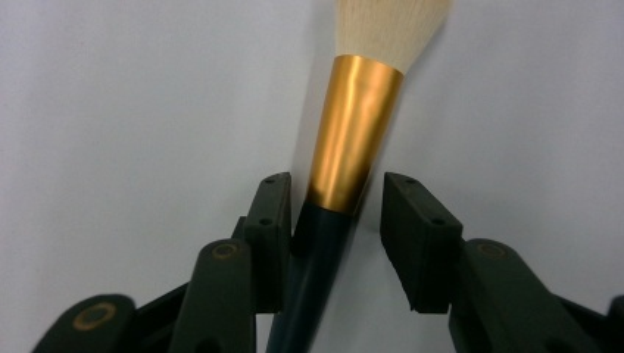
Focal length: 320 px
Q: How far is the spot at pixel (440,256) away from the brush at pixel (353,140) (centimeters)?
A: About 4.4 centimeters.
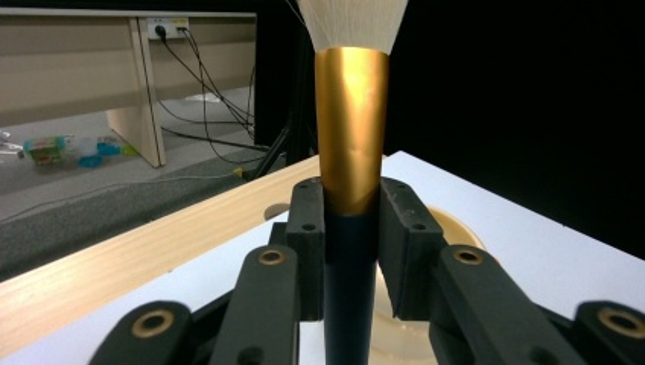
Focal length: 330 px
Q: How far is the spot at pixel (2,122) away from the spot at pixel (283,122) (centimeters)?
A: About 103.2 centimeters.
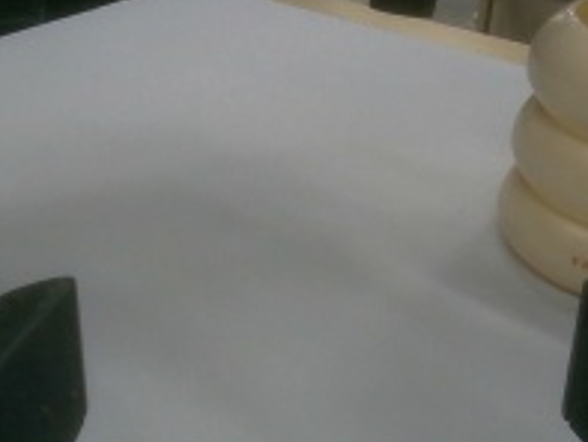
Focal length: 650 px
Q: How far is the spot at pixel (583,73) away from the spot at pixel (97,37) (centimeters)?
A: About 40.5 centimeters.
